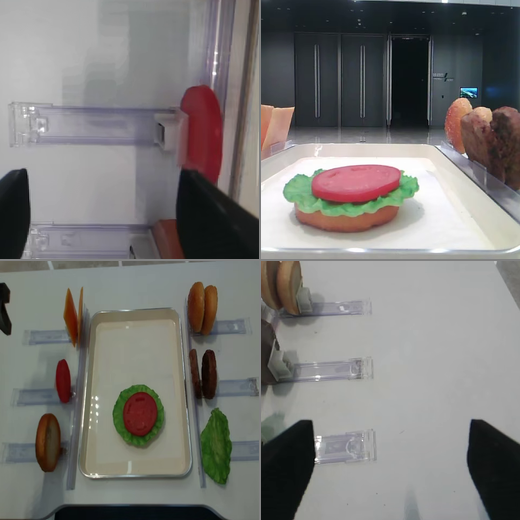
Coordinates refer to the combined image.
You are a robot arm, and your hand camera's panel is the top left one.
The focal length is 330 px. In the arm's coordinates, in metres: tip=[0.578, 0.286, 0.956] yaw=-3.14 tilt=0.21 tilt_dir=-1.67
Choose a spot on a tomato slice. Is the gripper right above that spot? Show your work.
Tomato slice: at (203, 132)
Where the gripper would land: (96, 105)
Offset right in the picture: about 0.073 m
Offset up in the picture: about -0.008 m
Picture right, in the arm's axes = (cos(yaw), sin(yaw)) = (cos(-3.14), sin(-3.14)) = (-1.000, -0.002)
Picture up, in the arm's axes = (-sin(yaw), cos(yaw)) = (0.002, -1.000)
Move = offset right * picture right + offset up * picture up = 0.073 * (-1.000, -0.002) + (-0.008) * (0.002, -1.000) = (-0.073, 0.008) m
Goal = tip + move = (0.578, 0.286) + (-0.073, 0.008) = (0.505, 0.294) m
Length of the move = sqrt((-0.073)^2 + 0.008^2) = 0.073 m
Lined up (within 0.02 m)? 0.073 >= 0.02, so no
